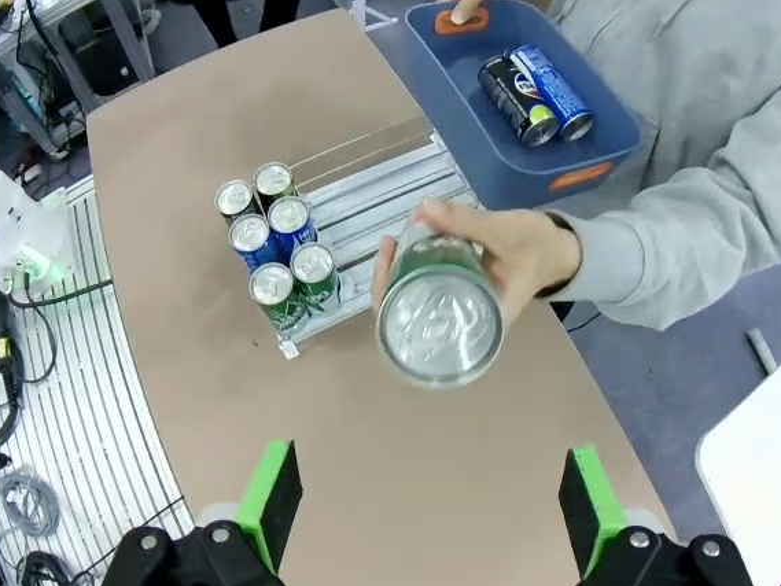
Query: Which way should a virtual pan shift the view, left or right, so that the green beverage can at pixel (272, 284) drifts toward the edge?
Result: Right
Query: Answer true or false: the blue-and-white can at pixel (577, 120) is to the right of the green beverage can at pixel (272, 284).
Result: True
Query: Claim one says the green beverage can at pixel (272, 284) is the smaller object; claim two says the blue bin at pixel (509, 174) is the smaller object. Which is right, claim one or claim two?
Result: Claim one
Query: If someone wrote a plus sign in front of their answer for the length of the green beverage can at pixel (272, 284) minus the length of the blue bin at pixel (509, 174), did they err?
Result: Yes
